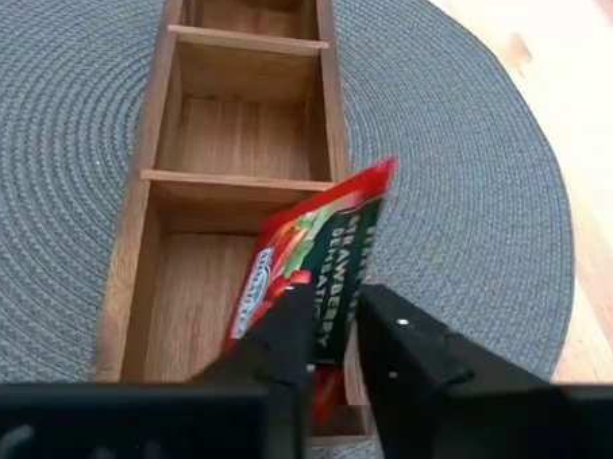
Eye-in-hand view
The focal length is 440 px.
(1) Do I correct left or right to get aligned with the wooden tray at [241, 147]? Reply in plain English.
Solution: From what I can see, left.
(2) up or down in the cam view to aim at the wooden tray
Reply in plain English.
Solution: Go up to aim at the wooden tray.
(3) How far ahead, along the approach direction, is the wooden tray from the gripper fingers? Reply in plain English.
Solution: Roughly 114 millimeters ahead of the tips.
